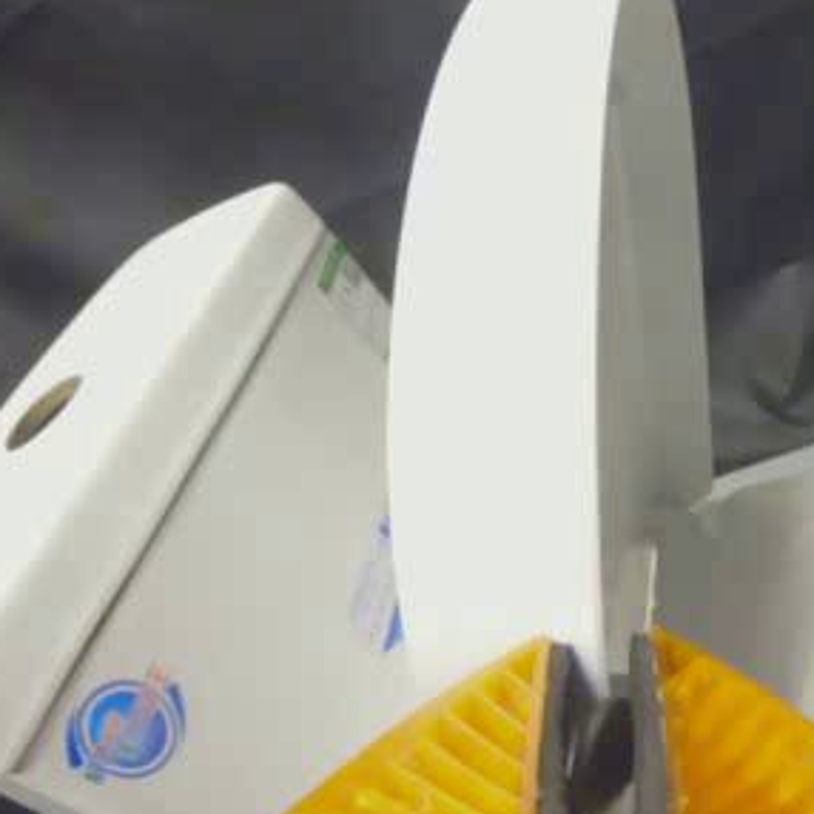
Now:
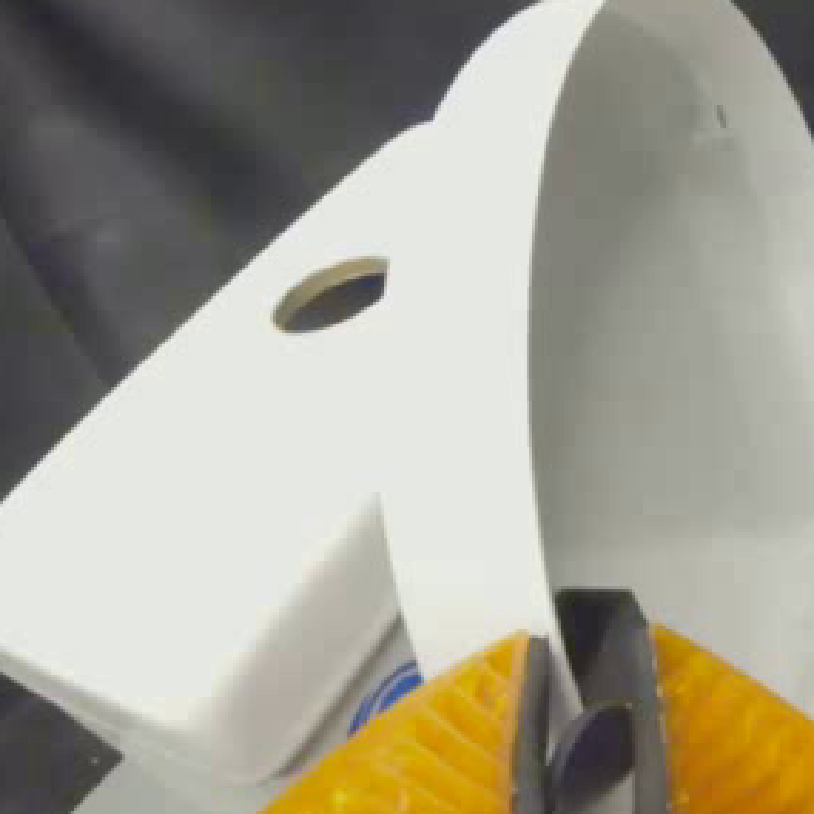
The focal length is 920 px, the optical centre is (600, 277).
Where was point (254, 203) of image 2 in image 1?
hidden
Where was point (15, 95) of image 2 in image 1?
out of view
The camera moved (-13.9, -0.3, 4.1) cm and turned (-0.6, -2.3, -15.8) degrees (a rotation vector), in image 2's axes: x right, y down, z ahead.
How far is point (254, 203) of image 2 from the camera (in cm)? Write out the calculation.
Match in image 1: hidden, so can't triangulate
Estimated depth: about 104.4 cm
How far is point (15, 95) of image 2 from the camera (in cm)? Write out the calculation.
Match in image 1: out of view, so can't triangulate
Estimated depth: about 96.3 cm
